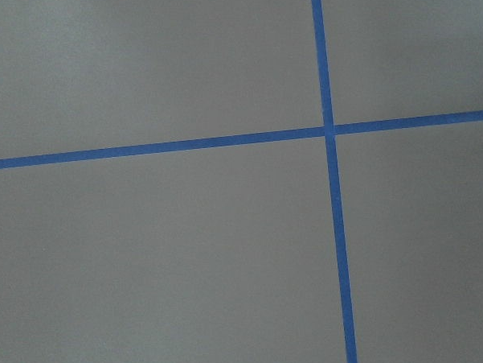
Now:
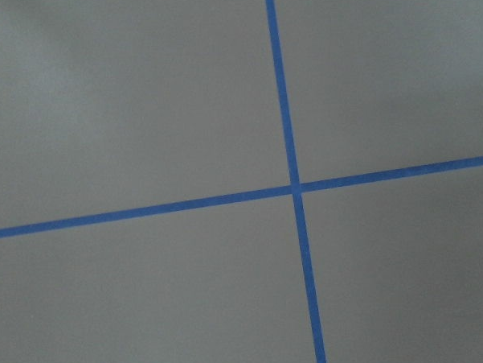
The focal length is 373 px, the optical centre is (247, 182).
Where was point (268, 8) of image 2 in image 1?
out of view
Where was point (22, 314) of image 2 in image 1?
[60, 224]
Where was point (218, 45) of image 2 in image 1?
out of view
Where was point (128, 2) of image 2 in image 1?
out of view
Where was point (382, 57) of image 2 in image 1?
out of view
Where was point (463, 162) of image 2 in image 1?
out of view
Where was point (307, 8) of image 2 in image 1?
out of view
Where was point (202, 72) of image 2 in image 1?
out of view
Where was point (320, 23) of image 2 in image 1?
out of view
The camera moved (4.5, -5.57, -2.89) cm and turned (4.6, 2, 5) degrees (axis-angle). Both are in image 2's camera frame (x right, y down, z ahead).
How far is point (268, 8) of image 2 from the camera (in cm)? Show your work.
Same point in image 1: out of view, so can't triangulate
Depth by eye ≈ 44.7 cm
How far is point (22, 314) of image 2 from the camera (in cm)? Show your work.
Same point in image 1: (60, 224)
Lens distortion: small
With the camera's turn undone = (60, 224) rotated by (-4.6, -2, -5) degrees = (46, 273)
Disparity in y = 273 − 314 = -41 px
Pixels from centre = 273 − 182 = 91 px
Depth = (focal length × move down − pixels from centre × move ahead) ÷ disparity = (373 × (-5.57) − 91 × (-2.89)) ÷ (-41) = (-2077.61 − (-262.99)) ÷ (-41) = -1814.62 ÷ (-41) = 44.3 cm
